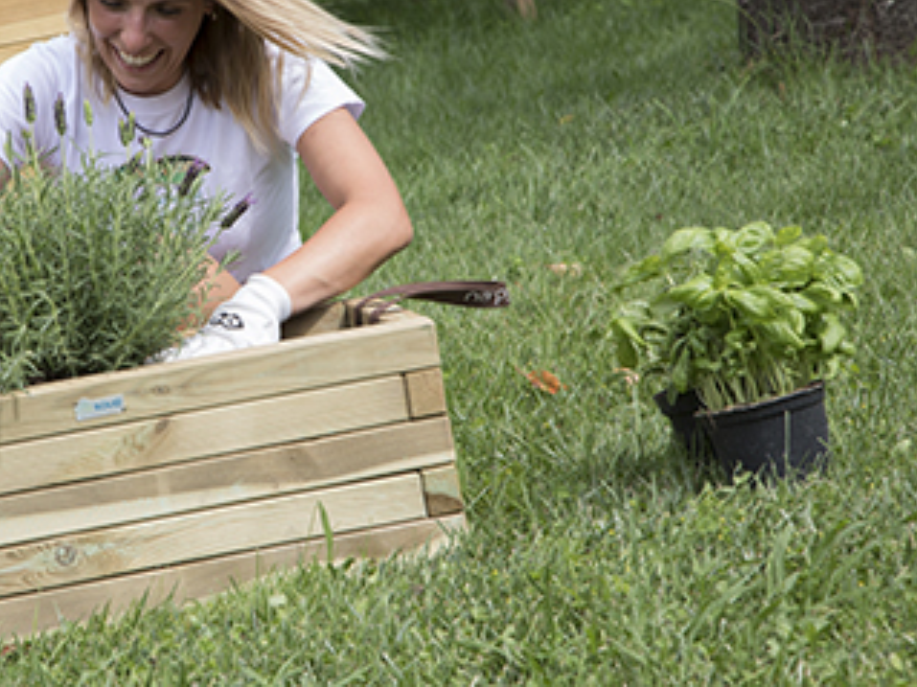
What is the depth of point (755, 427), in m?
5.874
